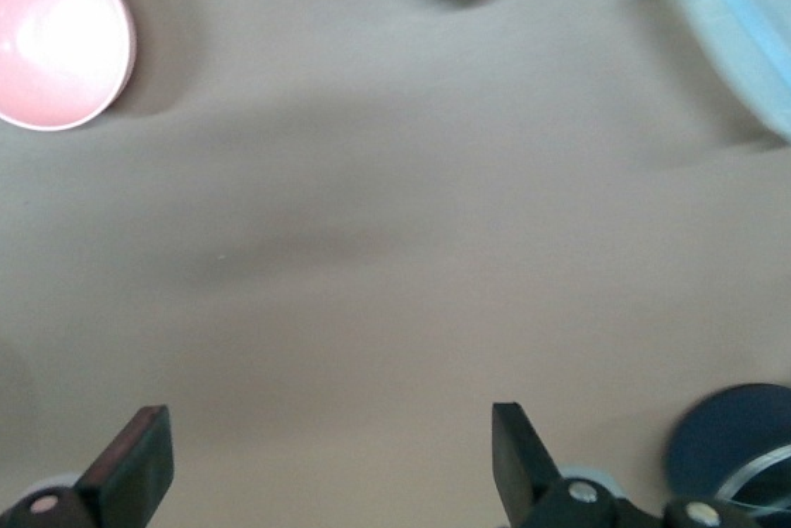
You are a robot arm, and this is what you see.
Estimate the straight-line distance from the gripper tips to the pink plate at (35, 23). 417 millimeters, roughly.
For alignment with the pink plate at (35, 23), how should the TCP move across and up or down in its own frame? Go 248 millimeters left and 177 millimeters up.
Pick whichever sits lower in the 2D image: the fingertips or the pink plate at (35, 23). The fingertips are lower in the 2D image.
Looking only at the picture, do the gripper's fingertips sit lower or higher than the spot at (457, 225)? The gripper's fingertips are lower in the picture.
